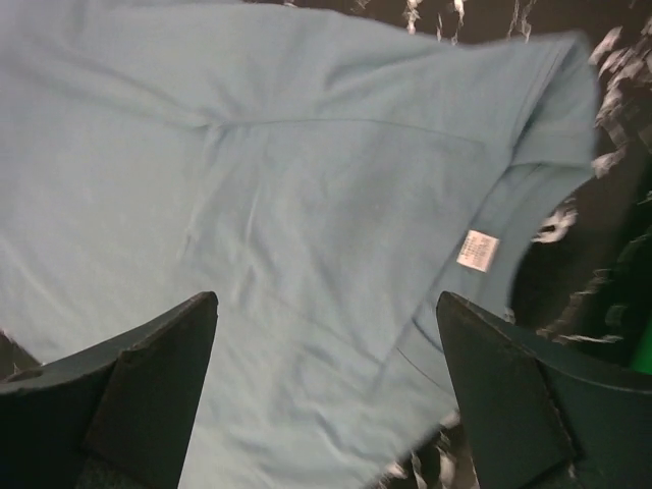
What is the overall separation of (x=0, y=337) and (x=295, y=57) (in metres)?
0.375

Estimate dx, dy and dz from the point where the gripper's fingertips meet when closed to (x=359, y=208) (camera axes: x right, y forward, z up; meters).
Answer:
(0.024, 0.153, 0.050)

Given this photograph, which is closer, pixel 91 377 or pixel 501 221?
pixel 91 377

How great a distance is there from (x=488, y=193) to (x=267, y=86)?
0.621ft

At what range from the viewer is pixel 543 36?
10.97 inches

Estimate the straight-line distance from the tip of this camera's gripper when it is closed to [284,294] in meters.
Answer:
0.169

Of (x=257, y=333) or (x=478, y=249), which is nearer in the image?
(x=478, y=249)

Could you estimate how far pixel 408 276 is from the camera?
29.4 cm

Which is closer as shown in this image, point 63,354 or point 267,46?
point 267,46

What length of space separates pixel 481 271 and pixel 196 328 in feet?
0.714

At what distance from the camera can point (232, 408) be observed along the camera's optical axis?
0.323 meters

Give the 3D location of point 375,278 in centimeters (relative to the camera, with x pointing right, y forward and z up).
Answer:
(3.4, 29.9, -2.2)

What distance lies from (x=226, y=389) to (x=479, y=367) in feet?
0.860

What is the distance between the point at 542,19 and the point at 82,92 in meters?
0.383

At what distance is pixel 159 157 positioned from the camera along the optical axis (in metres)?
0.338

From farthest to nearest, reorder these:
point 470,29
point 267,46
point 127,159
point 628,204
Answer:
point 127,159, point 267,46, point 470,29, point 628,204

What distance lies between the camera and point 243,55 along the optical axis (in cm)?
32.1

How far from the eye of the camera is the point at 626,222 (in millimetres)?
267

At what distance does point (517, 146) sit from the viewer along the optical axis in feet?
0.909

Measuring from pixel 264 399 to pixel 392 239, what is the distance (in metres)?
0.163

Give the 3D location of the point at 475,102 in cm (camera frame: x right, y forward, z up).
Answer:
(10.4, 28.4, 10.5)

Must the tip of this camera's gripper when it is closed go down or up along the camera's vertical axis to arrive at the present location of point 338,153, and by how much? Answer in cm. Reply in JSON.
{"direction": "up", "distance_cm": 9.3}

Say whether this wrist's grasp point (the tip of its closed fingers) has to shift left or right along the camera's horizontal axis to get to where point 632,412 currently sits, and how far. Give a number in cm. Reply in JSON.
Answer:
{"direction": "right", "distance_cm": 4.3}

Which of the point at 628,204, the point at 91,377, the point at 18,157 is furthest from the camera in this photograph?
the point at 18,157

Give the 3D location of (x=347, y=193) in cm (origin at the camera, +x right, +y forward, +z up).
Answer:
(1.4, 30.5, 4.2)

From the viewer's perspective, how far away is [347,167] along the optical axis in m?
0.305

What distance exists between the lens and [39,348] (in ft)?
1.194
